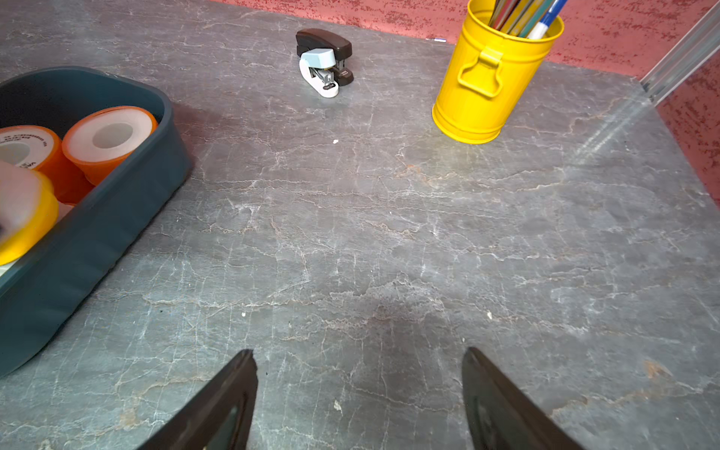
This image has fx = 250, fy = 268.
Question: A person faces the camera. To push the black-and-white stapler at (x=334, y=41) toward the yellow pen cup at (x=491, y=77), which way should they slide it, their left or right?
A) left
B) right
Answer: A

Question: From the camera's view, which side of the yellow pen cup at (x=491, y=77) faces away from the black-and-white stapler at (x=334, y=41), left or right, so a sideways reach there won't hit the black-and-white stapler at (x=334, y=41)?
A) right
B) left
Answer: A

